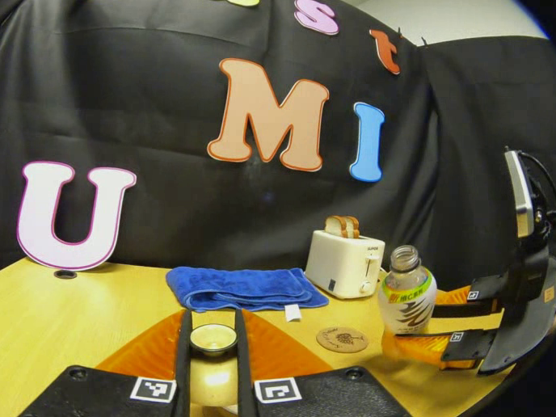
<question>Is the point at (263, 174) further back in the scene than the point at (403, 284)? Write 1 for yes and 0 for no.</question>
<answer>1</answer>
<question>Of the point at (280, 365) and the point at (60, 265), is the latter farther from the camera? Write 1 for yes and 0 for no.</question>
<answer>1</answer>
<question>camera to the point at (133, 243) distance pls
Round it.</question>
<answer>approximately 0.60 metres</answer>
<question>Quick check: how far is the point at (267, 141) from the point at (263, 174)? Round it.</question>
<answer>approximately 0.11 metres</answer>
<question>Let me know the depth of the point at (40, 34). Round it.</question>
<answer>approximately 0.33 metres</answer>
